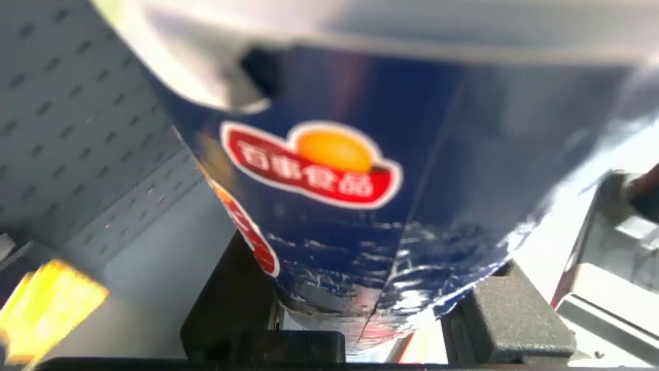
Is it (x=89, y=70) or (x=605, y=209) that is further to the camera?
(x=605, y=209)

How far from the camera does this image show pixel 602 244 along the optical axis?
0.469 m

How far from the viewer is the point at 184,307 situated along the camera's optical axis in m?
0.320

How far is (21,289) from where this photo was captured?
25.5 centimetres

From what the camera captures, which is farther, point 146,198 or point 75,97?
point 146,198

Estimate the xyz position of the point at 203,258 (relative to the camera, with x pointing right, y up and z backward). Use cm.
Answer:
(-13.2, -7.4, -35.1)

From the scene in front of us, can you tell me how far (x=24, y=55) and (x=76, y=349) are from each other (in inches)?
9.81

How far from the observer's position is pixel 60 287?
0.922ft

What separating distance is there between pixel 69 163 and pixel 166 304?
0.501 feet

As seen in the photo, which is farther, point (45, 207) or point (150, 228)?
point (150, 228)

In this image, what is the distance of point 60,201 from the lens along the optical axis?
0.289m

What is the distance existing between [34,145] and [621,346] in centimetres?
65.0

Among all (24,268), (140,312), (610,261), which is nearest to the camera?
(24,268)

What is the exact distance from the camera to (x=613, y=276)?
1.457ft

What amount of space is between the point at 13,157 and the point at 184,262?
16.6 cm

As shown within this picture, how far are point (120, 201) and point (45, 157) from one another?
0.278 feet

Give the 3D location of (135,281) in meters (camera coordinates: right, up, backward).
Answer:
(-0.197, -0.096, -0.339)

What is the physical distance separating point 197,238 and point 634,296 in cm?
54.5

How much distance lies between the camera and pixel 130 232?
1.189 feet

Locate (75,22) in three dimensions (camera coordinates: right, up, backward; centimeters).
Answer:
(-18.3, 11.9, -24.1)

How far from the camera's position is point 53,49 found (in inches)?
9.35

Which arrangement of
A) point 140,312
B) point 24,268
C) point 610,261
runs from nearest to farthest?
point 24,268 → point 140,312 → point 610,261

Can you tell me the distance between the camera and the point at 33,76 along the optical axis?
0.771ft
